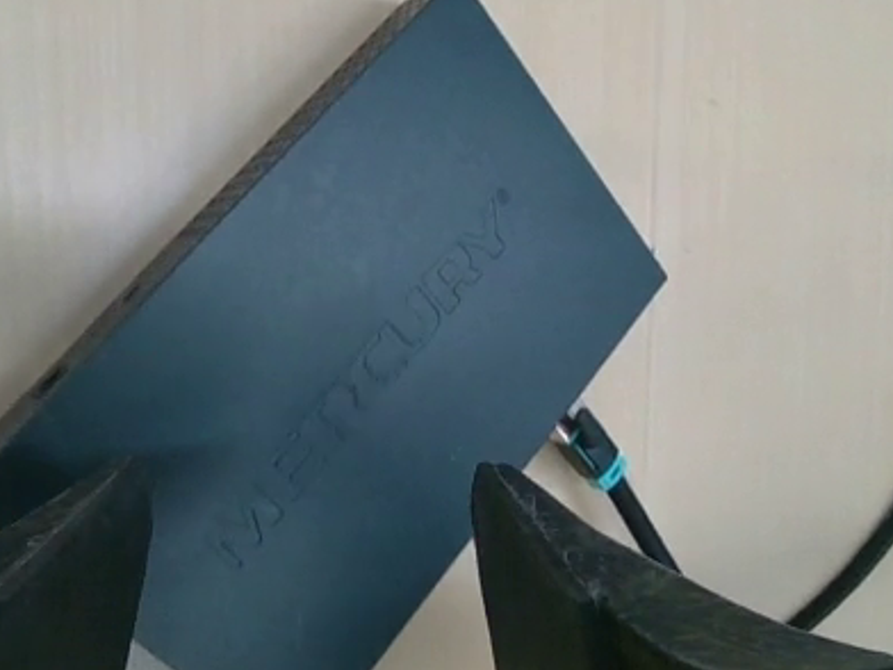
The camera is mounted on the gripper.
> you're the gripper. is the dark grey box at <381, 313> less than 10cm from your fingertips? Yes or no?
Yes
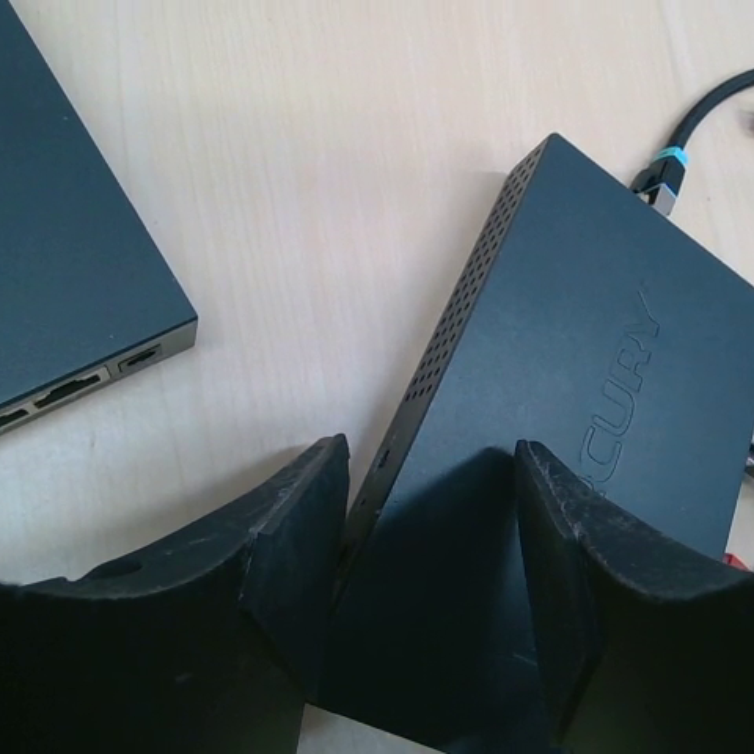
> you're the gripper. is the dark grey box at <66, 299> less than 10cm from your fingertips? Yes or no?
Yes
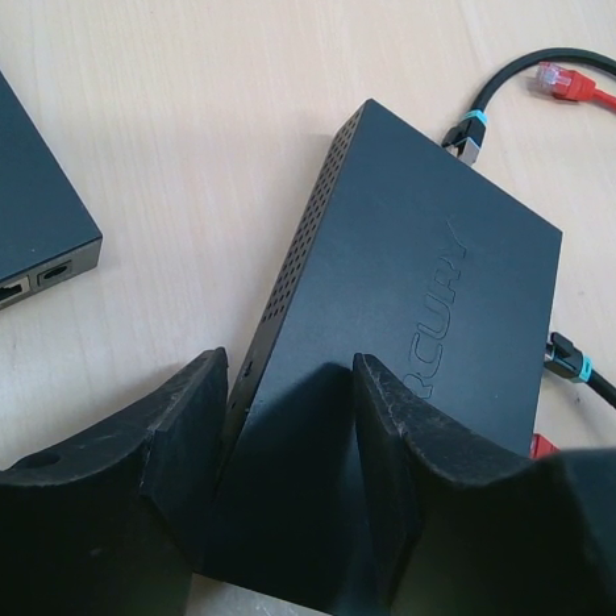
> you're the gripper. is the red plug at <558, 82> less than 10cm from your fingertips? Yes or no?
No
